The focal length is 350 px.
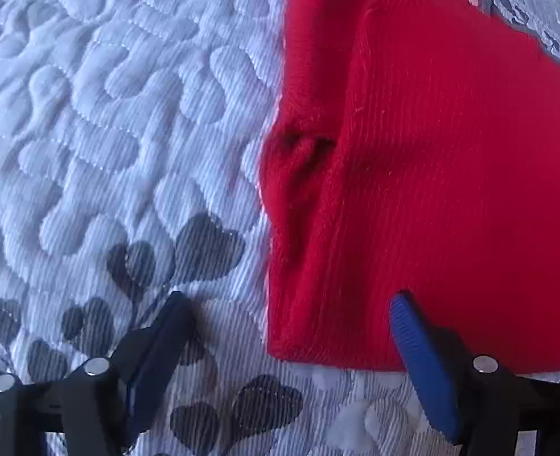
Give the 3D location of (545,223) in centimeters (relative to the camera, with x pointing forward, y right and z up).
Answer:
(16.9, 16.2, 0.0)

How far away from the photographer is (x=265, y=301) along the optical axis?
0.127 metres

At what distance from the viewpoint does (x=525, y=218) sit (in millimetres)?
162

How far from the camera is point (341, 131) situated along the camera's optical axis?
0.131m

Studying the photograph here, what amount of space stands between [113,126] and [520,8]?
1.277ft

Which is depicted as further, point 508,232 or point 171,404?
point 508,232

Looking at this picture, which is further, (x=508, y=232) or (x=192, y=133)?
(x=508, y=232)

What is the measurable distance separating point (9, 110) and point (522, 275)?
0.844 ft

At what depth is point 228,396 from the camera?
115mm

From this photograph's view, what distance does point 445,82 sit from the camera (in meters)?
0.156

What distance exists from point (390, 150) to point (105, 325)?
0.417 ft

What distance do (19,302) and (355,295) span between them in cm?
12.1

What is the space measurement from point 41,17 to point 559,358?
1.143ft

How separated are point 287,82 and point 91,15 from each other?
0.099 meters

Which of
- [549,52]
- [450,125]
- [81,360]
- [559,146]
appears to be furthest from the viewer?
[549,52]

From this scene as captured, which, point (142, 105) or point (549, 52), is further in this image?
point (549, 52)

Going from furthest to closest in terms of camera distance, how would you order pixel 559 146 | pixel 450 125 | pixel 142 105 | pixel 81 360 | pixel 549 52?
1. pixel 549 52
2. pixel 559 146
3. pixel 450 125
4. pixel 142 105
5. pixel 81 360

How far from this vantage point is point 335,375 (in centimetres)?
13.0

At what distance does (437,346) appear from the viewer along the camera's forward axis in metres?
0.084

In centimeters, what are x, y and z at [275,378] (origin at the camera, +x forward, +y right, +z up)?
(12.3, -0.2, -5.7)

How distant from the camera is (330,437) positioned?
12.4cm

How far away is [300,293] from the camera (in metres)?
0.119

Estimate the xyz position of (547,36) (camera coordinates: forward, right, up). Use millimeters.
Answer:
(253, 291, 202)
